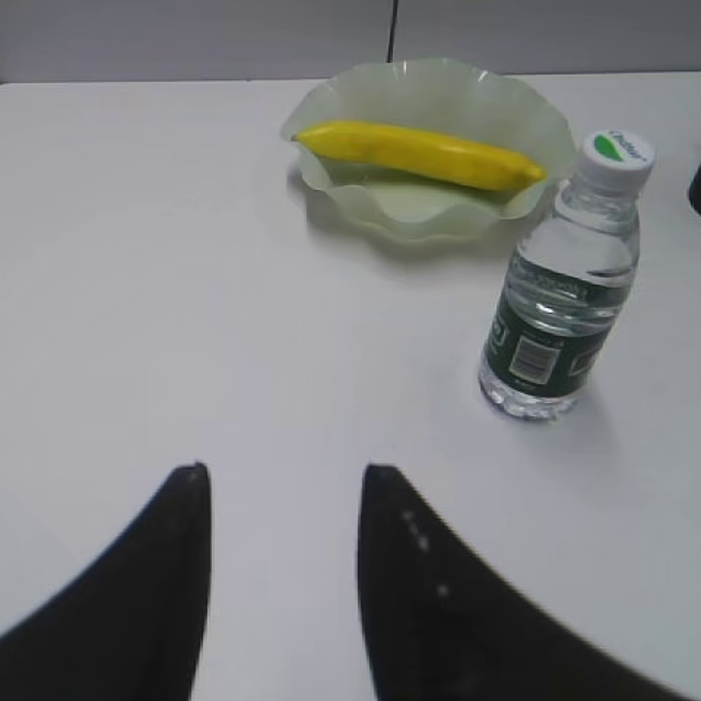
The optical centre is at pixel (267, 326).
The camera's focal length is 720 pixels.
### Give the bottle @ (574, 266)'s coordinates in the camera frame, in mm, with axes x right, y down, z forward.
(147, -27, 345)

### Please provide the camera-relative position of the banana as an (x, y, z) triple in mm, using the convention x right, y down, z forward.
(132, -127, 550)

